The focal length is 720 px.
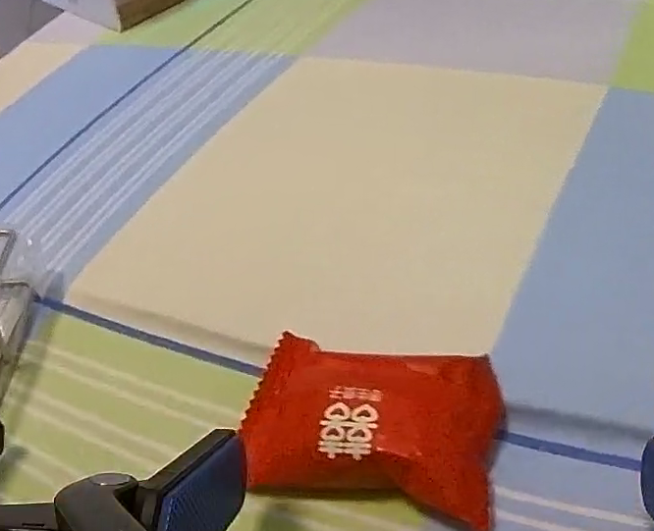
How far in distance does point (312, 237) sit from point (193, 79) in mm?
146

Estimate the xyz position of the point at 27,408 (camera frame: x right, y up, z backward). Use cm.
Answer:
(-9.4, -4.4, -21.5)

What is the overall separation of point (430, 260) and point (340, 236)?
0.034 m

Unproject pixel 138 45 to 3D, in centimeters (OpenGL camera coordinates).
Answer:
(-10.9, 12.3, -39.8)

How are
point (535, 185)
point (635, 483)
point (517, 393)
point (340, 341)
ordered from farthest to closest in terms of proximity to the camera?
point (535, 185) > point (340, 341) > point (517, 393) > point (635, 483)

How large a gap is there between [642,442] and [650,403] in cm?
1.2

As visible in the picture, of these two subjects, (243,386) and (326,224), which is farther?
(326,224)

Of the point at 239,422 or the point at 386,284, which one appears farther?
the point at 386,284

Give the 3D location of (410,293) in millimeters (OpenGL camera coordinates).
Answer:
(25, -9, -221)

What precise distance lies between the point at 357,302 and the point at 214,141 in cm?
11.9

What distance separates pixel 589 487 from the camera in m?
0.162

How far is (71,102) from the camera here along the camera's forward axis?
36.2 cm

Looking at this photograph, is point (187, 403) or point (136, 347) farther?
point (136, 347)

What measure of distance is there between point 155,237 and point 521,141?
140 millimetres

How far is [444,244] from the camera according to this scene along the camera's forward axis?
0.766 ft

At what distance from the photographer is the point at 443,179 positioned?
0.848 ft

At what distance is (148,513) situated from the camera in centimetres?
10.1

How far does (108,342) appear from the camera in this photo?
22.9cm

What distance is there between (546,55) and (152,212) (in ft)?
0.606

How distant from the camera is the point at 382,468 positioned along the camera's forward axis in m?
0.164

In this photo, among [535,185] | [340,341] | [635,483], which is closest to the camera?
[635,483]

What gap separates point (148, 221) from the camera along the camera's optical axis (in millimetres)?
273

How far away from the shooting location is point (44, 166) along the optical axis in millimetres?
319
